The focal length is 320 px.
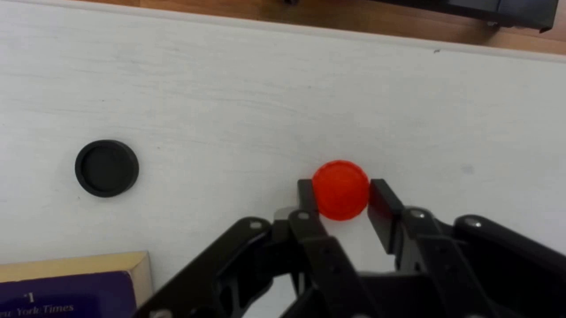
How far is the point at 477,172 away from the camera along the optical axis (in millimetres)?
187

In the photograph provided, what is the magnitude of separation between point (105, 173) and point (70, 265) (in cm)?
5.2

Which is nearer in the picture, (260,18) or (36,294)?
(36,294)

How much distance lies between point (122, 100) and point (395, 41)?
0.155 metres

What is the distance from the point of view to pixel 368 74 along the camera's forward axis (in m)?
0.181

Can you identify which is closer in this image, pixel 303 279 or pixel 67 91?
pixel 303 279

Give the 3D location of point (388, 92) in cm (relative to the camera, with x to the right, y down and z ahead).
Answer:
(5.8, -3.8, 18.2)

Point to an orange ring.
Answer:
[339, 191]

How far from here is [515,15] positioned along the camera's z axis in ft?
2.187

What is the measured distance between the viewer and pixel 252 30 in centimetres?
17.9

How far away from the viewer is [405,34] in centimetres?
79.9

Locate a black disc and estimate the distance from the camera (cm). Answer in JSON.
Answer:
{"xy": [106, 168], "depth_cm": 17.8}

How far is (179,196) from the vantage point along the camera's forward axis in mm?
185

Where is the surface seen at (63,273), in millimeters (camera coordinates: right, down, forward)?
(-111, 56, 163)

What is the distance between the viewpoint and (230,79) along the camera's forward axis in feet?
0.591

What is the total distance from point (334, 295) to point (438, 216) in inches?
5.33

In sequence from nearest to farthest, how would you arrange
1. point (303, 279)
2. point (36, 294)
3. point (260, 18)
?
point (303, 279), point (36, 294), point (260, 18)

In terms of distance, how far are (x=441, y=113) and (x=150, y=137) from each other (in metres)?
0.165

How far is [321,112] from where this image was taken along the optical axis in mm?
182
